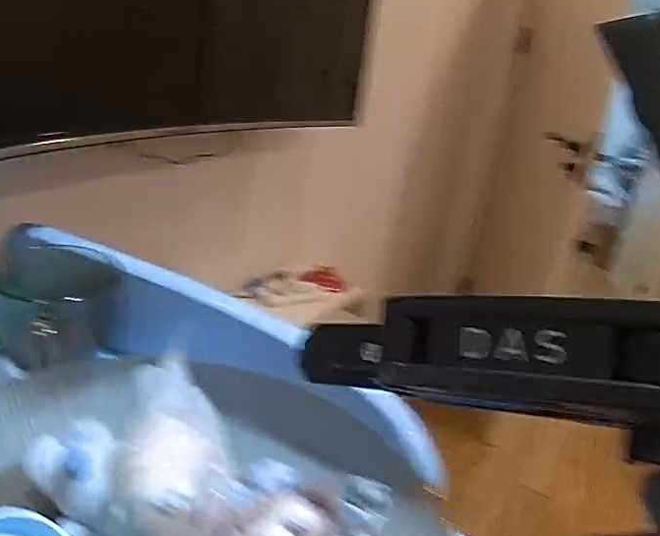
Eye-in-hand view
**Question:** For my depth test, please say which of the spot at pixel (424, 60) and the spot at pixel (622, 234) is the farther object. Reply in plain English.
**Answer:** The more distant is the spot at pixel (622, 234).

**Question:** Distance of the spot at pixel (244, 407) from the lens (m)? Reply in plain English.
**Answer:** Roughly 0.347 meters.

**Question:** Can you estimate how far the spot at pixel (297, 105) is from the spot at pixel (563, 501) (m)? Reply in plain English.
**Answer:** I get 1.545 meters.

